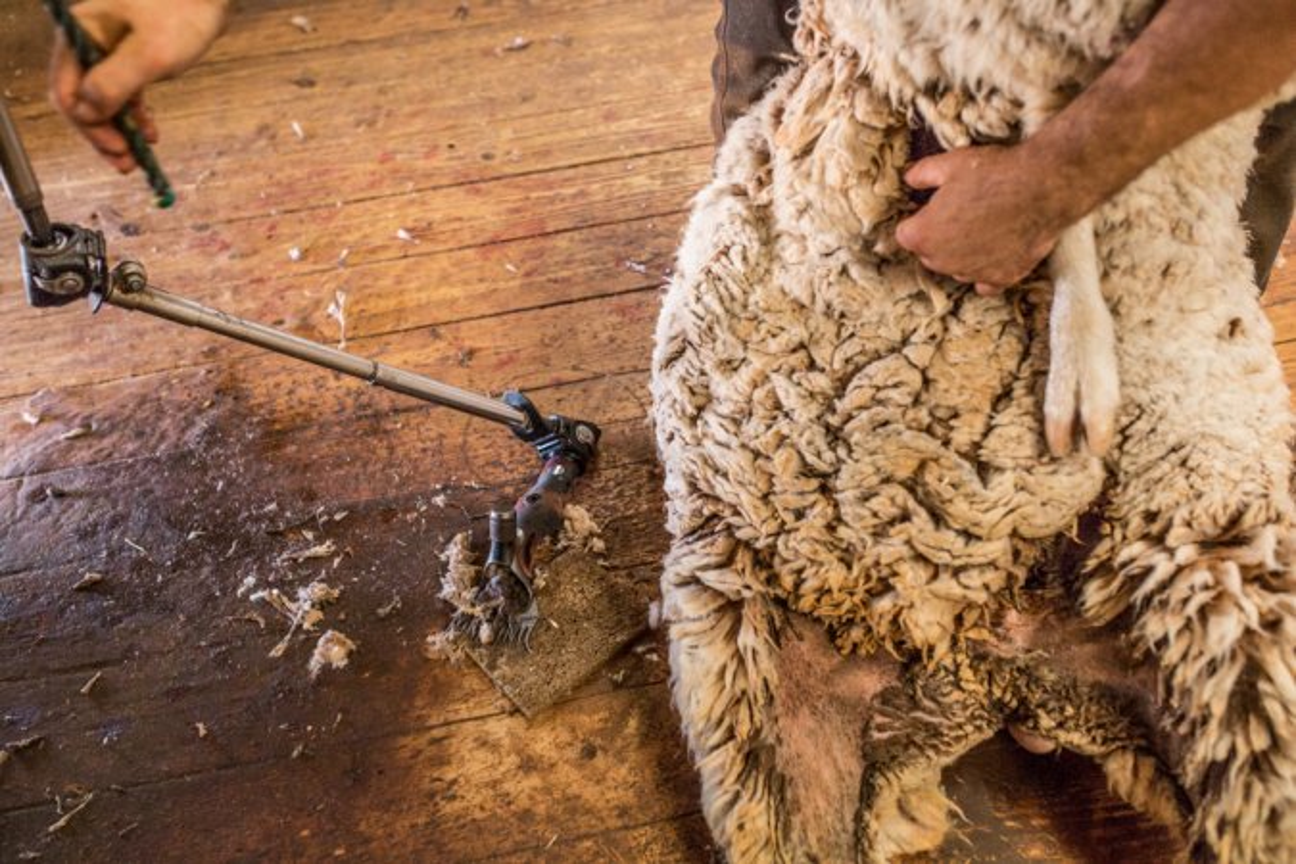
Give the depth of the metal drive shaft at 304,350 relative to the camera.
I'd say 110 centimetres.
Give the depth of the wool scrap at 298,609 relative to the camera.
I'd say 114 centimetres.
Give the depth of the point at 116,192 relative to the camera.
I'd say 158 centimetres.
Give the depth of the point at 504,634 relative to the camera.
I'd say 111 centimetres.
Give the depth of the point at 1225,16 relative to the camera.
I'd say 72 centimetres.
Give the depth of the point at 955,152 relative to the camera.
I'd say 83 centimetres.
